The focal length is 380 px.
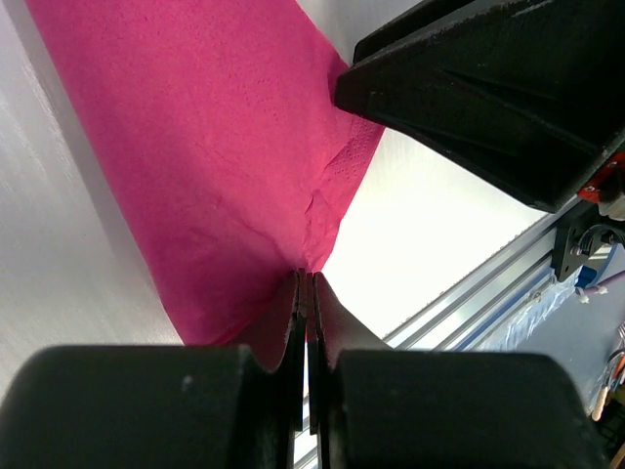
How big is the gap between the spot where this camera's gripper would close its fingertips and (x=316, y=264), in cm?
1.2

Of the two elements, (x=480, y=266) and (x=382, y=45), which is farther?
(x=480, y=266)

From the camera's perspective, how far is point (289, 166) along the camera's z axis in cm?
13.7

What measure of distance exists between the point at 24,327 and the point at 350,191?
0.398 ft

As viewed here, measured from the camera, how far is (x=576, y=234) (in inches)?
13.01

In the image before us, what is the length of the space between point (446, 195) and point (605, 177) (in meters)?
0.108

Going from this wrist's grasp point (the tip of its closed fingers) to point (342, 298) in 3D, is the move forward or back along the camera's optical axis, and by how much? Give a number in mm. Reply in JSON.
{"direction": "forward", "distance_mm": 46}

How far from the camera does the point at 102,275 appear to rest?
0.399ft

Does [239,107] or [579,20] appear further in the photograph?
[239,107]

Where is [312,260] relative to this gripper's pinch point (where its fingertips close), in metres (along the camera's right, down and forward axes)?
(0.003, -0.009, 0.004)

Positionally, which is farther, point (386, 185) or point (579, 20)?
point (386, 185)

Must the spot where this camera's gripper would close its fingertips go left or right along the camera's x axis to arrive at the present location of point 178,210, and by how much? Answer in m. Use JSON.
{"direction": "left", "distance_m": 0.037}

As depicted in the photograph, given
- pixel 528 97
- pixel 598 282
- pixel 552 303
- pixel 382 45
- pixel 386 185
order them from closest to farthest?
pixel 528 97 < pixel 382 45 < pixel 386 185 < pixel 552 303 < pixel 598 282

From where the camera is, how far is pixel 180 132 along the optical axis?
111 millimetres

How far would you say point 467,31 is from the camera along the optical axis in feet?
0.332

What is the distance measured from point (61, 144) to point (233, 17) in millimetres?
61

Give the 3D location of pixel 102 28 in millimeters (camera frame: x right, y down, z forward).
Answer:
(-52, -51, 93)

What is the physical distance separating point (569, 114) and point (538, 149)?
0.013 m

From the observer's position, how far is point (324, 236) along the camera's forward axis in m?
0.157

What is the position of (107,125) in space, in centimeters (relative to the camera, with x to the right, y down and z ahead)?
(-5.4, -2.9, 10.0)

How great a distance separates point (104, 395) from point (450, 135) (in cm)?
12.2

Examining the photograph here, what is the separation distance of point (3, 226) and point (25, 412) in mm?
95

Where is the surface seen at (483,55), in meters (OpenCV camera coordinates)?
(0.047, -0.050, 0.104)

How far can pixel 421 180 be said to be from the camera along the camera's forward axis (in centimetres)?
19.9

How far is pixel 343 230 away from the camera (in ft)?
0.586

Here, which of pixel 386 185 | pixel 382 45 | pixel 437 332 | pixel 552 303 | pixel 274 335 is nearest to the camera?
pixel 274 335

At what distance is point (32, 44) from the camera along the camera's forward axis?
0.093 meters
